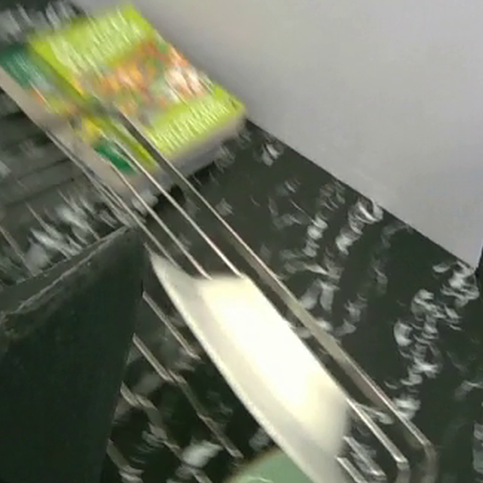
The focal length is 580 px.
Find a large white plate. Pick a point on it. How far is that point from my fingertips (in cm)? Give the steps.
Where the fingertips would meet: pixel (306, 242), depth ≈ 14.9 cm
Large white plate: pixel (280, 379), depth ≈ 31.7 cm
Ahead = object depth - fingertip depth = 31.7 - 14.9 = 16.8 cm
Right of the fingertips ≈ -1.6 cm
Down from the fingertips ≈ 9.7 cm
Total distance = √(ahead² + right² + down²) = √(16.8² + (-1.6)² + 9.7²) = 19.5 cm
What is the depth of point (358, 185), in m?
0.710
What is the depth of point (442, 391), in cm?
56.5
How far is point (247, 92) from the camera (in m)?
0.710
